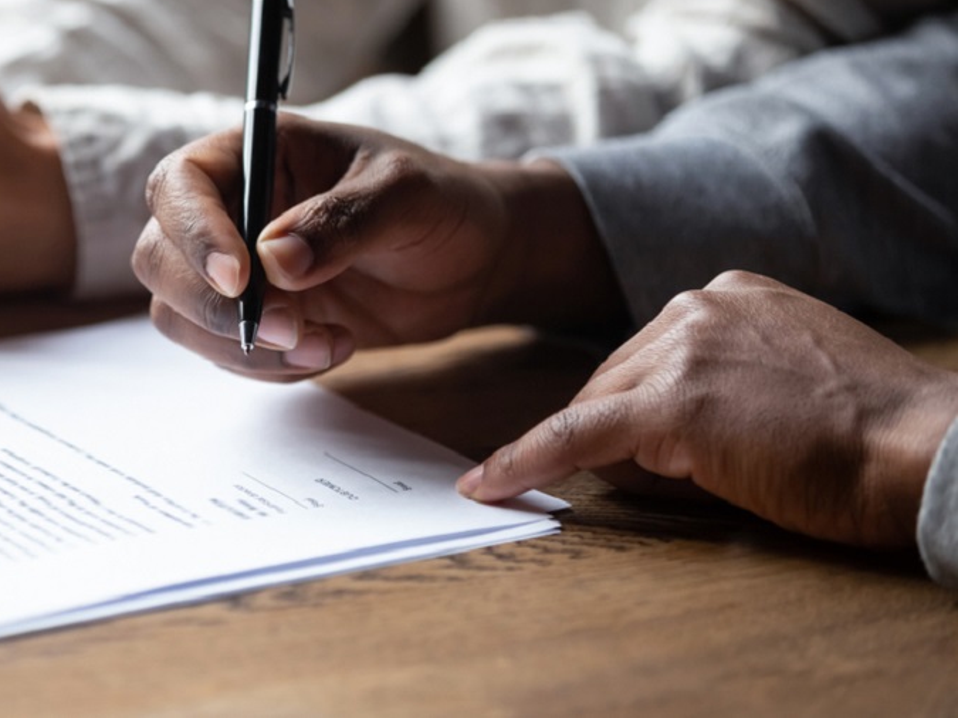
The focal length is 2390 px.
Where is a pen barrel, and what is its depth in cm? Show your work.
Pixel: (256, 195)
Edge pixels: (250, 319), (261, 101)
Span in the image = √((261 - 250)² + (319 - 101)²) = 218 px
True span ≈ 7.5 cm
Depth = focal length · true span / span in the image = 2390 · 7.5 / 218 = 82.2 cm
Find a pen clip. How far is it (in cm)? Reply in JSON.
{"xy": [290, 39], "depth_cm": 84.4}
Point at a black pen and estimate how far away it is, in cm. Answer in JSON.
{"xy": [261, 125], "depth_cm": 82.1}
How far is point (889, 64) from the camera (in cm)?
99.5
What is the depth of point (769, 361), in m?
0.760
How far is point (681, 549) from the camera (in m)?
0.740
